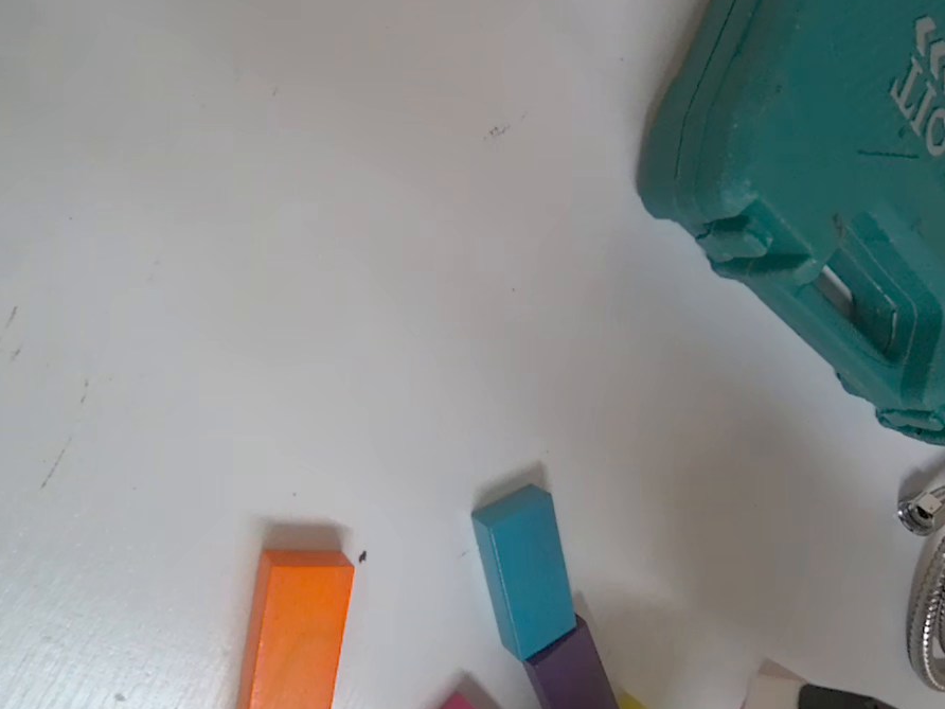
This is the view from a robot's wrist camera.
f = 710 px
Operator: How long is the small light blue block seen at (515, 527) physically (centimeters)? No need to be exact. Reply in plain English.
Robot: Measured end to end, the small light blue block seen at (515, 527) is approximately 6 cm.
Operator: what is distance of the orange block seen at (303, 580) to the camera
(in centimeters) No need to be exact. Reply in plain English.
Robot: The orange block seen at (303, 580) sits 23 cm from the camera.
